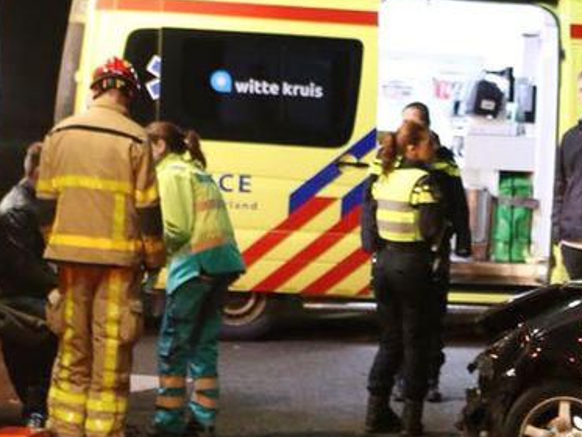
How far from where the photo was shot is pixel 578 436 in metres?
8.83

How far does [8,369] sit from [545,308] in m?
2.86

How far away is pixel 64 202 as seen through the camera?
370 inches

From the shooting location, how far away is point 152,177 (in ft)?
31.0

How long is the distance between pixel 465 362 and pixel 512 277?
3.86 feet

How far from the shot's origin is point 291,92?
48.8 feet

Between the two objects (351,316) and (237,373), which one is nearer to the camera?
(237,373)

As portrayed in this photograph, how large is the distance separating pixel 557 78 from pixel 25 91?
25.9 meters

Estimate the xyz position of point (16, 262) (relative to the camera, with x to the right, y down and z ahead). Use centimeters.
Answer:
(-140, 23, 1019)

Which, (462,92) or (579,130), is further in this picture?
(462,92)

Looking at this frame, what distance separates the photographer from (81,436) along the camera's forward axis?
9.70 m

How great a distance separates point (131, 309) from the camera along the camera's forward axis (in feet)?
31.2

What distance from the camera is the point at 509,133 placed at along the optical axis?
49.9ft

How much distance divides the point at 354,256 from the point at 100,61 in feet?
7.81

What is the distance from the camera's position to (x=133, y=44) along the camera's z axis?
14692 mm

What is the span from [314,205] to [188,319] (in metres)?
4.48

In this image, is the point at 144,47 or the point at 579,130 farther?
the point at 144,47

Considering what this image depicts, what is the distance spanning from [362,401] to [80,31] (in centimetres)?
421

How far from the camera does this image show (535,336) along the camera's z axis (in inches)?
354

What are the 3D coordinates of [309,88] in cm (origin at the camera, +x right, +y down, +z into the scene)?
(14, -98, 1488)

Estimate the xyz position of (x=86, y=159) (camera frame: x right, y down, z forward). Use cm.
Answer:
(-97, -28, 939)
